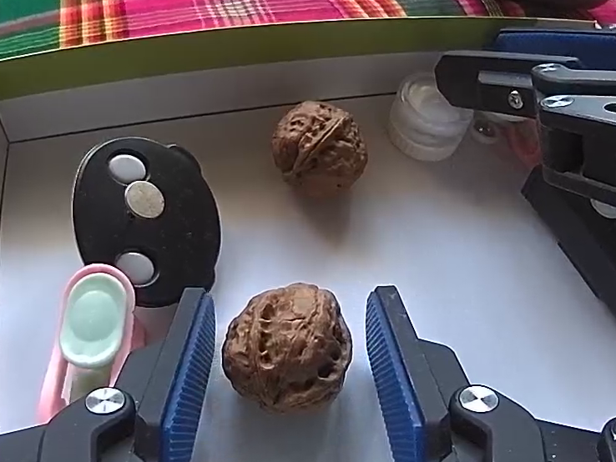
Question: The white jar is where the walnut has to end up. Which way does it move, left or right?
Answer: Right.

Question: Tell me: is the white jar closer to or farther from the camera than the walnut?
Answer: Farther.

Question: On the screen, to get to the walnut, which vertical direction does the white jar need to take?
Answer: Down.

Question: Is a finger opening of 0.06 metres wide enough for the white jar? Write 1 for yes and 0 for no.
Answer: 1

